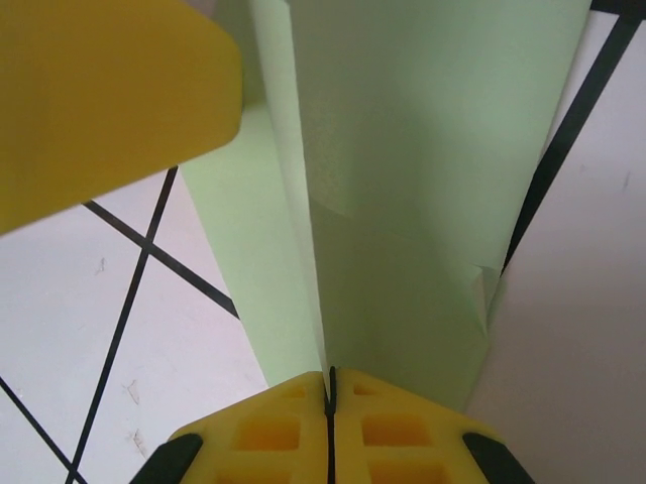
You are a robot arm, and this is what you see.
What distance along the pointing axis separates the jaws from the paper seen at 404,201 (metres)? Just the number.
0.020
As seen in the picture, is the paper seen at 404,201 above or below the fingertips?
Above.
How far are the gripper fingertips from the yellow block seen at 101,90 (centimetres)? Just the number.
7.6
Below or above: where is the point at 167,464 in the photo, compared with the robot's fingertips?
Below.
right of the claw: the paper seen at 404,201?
Yes.
